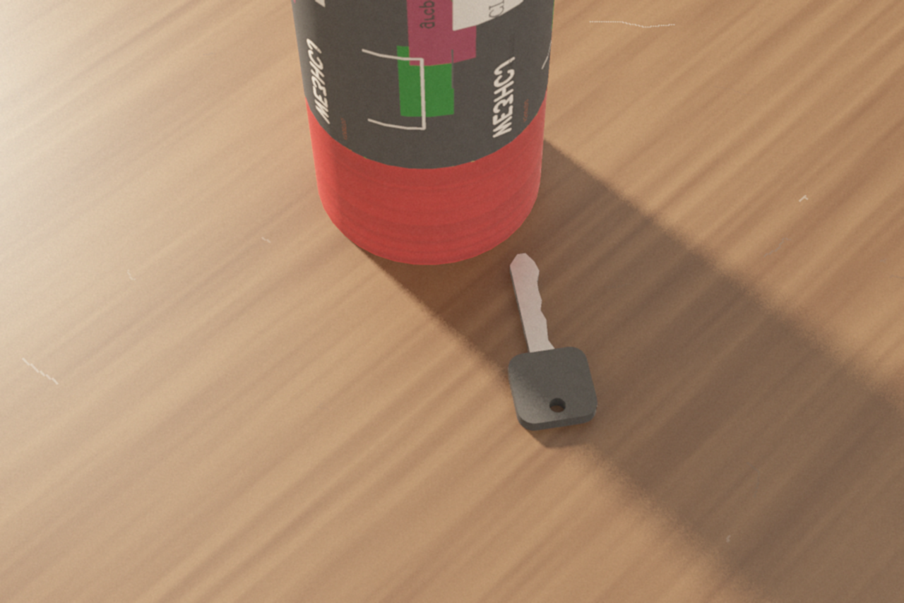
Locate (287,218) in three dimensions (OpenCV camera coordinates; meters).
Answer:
(-0.043, -0.022, 0.371)

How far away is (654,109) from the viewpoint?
0.390 m

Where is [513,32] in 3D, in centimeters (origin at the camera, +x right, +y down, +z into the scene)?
(1.3, -5.7, 30.1)

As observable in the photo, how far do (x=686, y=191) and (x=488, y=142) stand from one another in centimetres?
7.3

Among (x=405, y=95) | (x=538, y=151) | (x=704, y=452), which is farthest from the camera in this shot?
(x=538, y=151)

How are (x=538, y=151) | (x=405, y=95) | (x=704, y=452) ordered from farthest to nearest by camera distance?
(x=538, y=151) > (x=704, y=452) > (x=405, y=95)

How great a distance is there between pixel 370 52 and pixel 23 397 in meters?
0.123

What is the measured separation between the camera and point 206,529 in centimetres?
32.4

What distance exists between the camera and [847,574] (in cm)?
31.7

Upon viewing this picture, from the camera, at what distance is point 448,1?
28.4 cm

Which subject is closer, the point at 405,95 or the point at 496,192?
the point at 405,95

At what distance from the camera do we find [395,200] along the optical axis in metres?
0.341

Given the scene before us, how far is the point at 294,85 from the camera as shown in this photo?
396 millimetres

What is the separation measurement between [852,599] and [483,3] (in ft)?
0.505

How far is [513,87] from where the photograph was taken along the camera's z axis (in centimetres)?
31.7

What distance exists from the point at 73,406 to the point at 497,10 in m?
0.141

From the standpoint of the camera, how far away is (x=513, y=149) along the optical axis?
0.337 m

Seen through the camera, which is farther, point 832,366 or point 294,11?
point 832,366

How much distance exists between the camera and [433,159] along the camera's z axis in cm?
32.6

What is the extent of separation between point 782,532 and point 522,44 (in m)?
0.125

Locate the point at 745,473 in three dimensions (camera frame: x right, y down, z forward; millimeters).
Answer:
(69, 40, 331)

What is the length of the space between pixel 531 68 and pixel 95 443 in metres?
0.135
